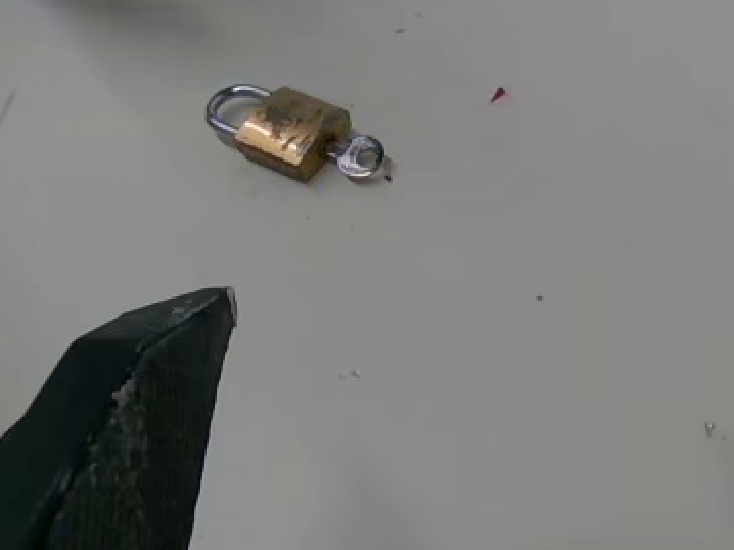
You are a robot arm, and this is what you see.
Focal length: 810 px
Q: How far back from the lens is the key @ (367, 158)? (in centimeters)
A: 21.7
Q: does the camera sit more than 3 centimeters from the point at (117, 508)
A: Yes.
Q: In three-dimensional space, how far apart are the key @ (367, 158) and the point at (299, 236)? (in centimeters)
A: 2.9
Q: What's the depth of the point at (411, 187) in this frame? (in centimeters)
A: 21.2
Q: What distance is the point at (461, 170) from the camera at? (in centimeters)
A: 21.3
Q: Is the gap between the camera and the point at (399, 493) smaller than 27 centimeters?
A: Yes.
